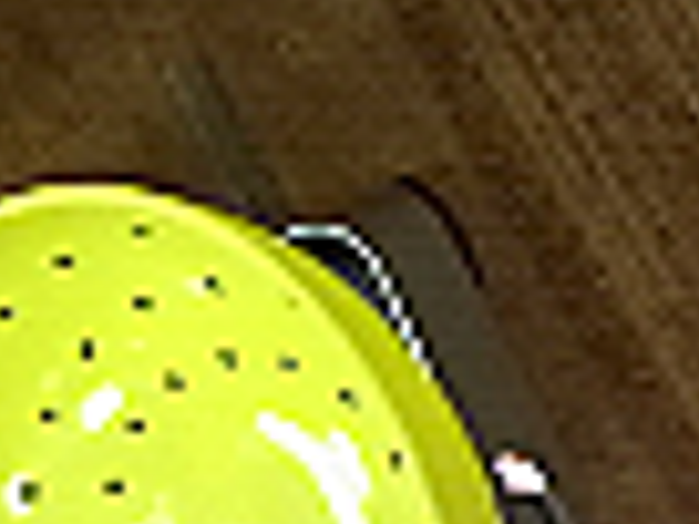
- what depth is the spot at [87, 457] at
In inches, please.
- approx. 7.4in
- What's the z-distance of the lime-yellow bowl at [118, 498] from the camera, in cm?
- approx. 18.7cm
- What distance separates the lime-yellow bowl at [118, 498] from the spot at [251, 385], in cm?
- approx. 3.6cm
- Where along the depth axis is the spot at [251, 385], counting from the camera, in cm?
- approx. 18.1cm
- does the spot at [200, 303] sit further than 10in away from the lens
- nope
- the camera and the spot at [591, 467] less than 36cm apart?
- nope
